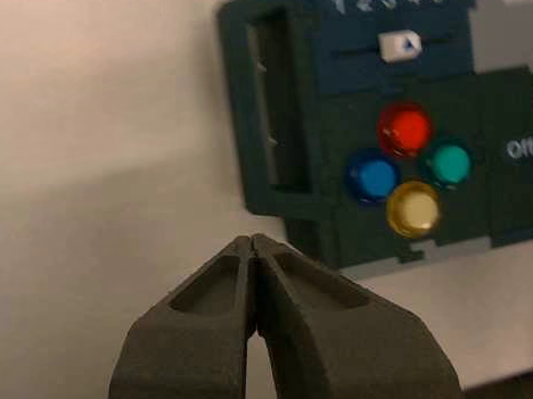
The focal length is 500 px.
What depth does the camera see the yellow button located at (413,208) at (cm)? Estimated at 28.3 centimetres.
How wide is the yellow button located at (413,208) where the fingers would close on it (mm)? 30 millimetres or so.
